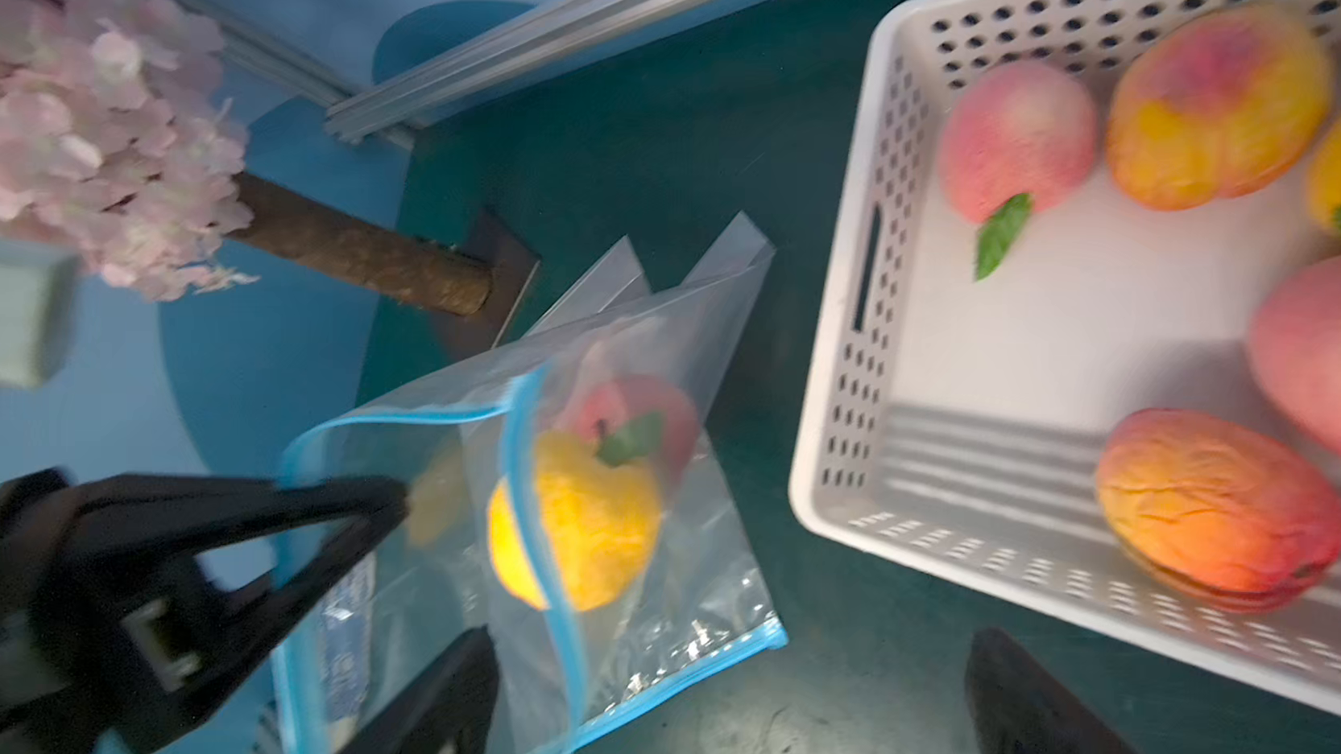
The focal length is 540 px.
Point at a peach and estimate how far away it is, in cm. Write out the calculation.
Position in the image: (1227, 513)
Edges: (1182, 590), (1252, 431)
Apparent size = sqrt((1252 - 1182)^2 + (590 - 431)^2) = 174 px
Real size ≈ 6.1 cm
Distance = focal length * real size / apparent size = 540 * 6.1 / 174 = 18.9 cm
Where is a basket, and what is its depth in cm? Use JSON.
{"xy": [974, 385], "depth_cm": 29.9}
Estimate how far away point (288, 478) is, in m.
0.179
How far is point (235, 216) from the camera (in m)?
0.408
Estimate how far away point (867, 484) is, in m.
0.311
